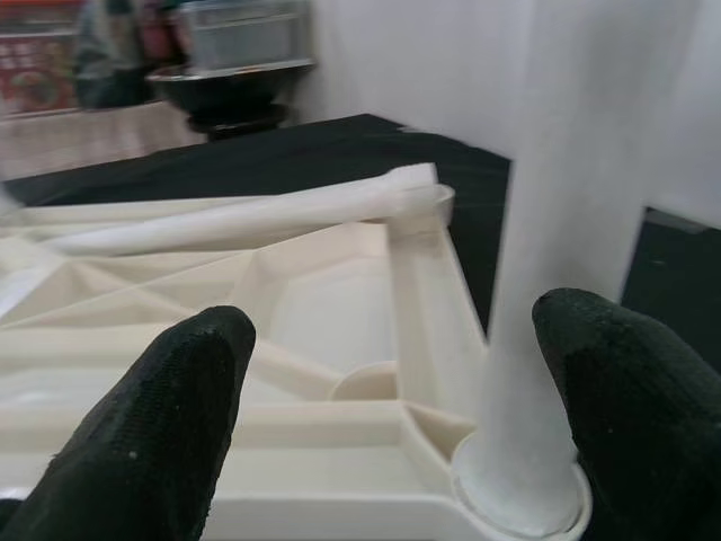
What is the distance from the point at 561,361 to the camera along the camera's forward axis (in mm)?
88

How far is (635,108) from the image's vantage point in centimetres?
10.1

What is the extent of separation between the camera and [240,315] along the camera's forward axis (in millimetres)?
99

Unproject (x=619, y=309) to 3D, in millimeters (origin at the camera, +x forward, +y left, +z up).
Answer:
(82, -45, -7)

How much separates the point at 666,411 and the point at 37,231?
0.555 meters

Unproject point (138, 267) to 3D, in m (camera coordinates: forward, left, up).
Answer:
(0.403, 0.199, 0.001)

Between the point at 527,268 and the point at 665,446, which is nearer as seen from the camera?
the point at 665,446

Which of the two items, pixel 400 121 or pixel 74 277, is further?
pixel 400 121

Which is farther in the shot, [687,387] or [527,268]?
[527,268]

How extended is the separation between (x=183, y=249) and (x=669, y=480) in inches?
16.93

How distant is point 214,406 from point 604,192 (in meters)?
0.097

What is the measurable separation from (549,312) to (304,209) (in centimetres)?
36.2

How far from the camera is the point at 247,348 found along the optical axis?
0.318 feet

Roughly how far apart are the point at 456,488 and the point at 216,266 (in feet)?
0.917

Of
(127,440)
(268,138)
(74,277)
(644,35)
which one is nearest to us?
(127,440)

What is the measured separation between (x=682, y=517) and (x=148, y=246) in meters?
0.445

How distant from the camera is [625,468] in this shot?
69 millimetres

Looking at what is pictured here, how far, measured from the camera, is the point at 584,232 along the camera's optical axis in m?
0.112

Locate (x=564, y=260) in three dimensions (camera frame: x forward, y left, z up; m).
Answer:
(0.114, -0.050, 0.002)

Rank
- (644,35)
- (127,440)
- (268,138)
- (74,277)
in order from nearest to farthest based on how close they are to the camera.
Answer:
1. (127,440)
2. (644,35)
3. (74,277)
4. (268,138)

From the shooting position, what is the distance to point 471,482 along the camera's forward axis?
0.498ft

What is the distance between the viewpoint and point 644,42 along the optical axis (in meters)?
0.094

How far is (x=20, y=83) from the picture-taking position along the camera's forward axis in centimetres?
108.8
